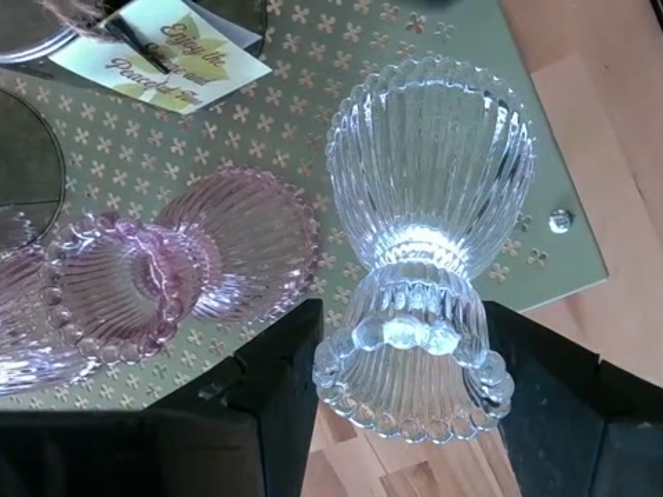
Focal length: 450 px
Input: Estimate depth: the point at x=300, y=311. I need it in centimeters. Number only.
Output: 10.0
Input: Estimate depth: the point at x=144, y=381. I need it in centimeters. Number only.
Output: 22.4
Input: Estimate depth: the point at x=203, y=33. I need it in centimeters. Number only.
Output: 12.1
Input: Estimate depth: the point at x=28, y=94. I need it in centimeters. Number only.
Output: 21.2
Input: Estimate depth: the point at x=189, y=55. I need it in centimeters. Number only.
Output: 12.7
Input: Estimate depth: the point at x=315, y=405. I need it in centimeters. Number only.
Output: 9.7
